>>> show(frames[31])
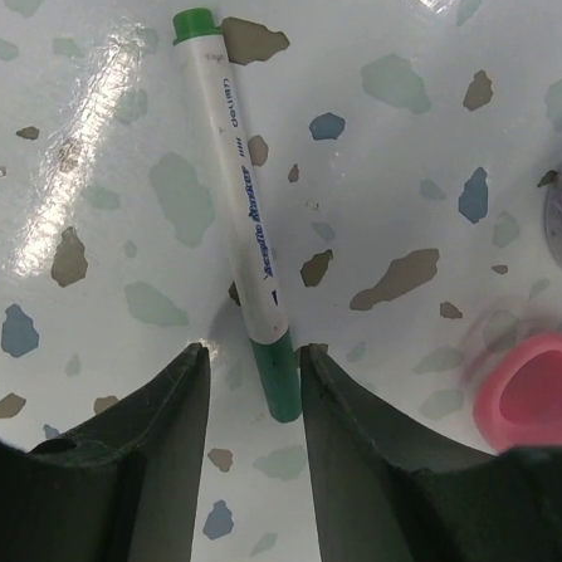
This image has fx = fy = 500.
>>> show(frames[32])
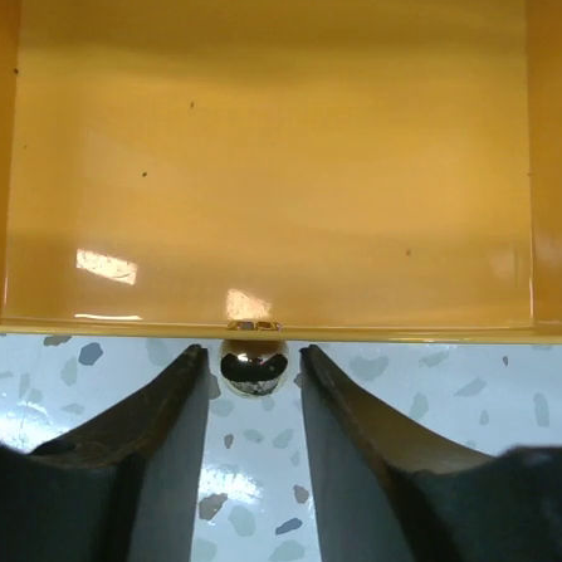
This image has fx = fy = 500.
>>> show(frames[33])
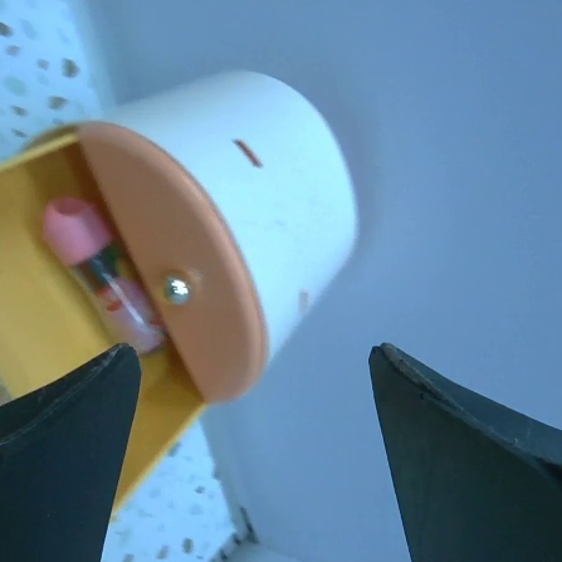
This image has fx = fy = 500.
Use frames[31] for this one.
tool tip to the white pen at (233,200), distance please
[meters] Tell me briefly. The straight-line distance between the gripper tips and the white pen at (233,200) is 0.046 metres.
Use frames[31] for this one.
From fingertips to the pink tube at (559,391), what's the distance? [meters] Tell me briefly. The straight-line distance between the gripper tips and the pink tube at (559,391) is 0.087 metres.
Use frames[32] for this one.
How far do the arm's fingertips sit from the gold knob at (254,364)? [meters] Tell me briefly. The gap from the gripper tips to the gold knob at (254,364) is around 0.009 metres.
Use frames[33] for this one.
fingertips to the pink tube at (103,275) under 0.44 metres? Yes.
